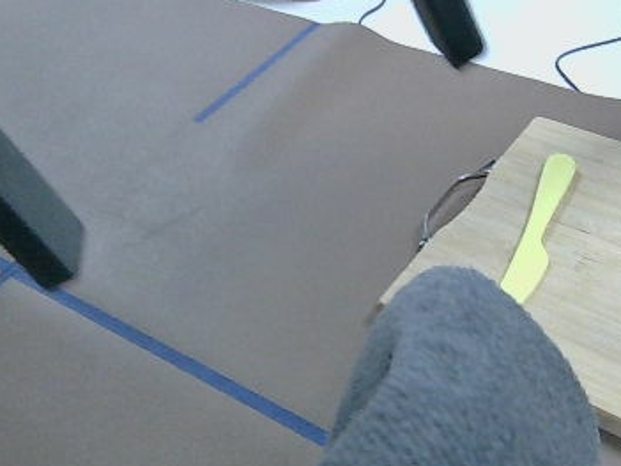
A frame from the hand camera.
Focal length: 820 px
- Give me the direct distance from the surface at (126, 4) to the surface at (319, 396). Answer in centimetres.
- Straight line: 56.7 centimetres.
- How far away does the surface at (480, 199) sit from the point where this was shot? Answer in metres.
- I'd estimate 0.591 metres.
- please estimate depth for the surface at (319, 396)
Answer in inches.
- It's roughly 19.7 inches from the lens.
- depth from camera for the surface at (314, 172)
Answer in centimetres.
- I'd estimate 65.7 centimetres.
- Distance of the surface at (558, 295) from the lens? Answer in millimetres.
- It's 520 millimetres away.
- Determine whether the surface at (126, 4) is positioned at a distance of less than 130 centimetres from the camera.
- yes
